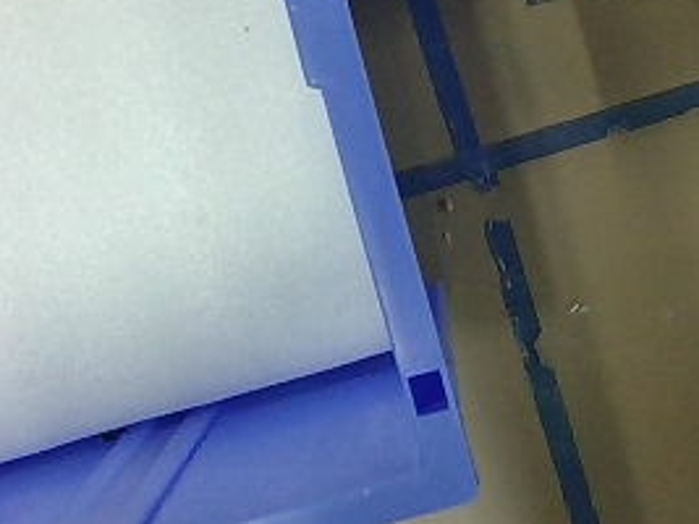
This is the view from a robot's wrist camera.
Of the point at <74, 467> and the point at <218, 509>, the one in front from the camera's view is the point at <218, 509>.
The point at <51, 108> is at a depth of 40 cm.
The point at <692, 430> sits 44 cm from the camera.
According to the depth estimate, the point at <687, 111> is 42 cm from the camera.
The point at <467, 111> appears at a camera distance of 42 cm.
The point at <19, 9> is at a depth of 40 cm.
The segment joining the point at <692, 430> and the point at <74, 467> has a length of 21 cm.
